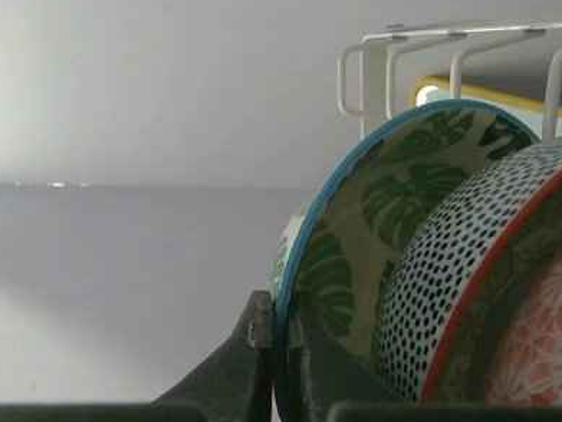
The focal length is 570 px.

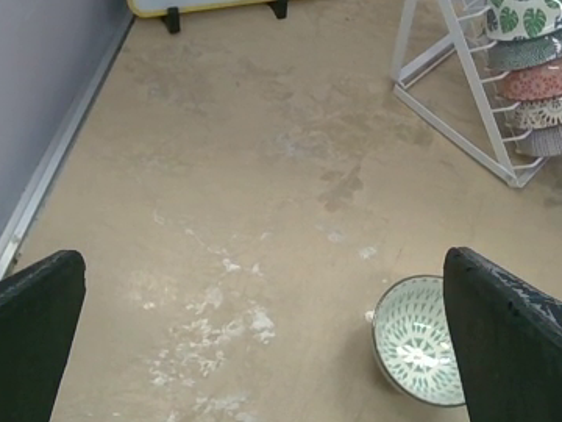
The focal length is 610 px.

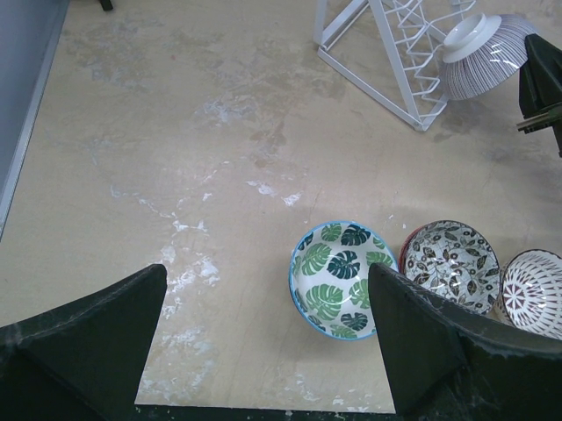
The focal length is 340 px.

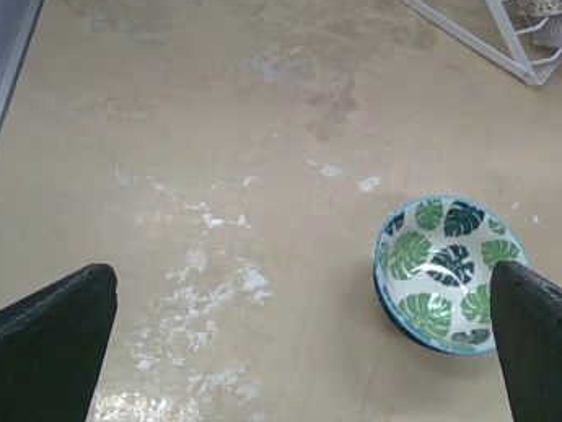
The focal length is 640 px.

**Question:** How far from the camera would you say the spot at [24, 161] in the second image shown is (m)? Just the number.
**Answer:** 0.610

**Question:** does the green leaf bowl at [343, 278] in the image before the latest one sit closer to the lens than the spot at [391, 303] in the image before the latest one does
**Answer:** nope

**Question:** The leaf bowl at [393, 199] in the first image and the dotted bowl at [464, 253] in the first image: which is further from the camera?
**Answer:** leaf bowl

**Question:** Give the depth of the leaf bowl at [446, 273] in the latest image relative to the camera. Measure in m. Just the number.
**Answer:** 0.511

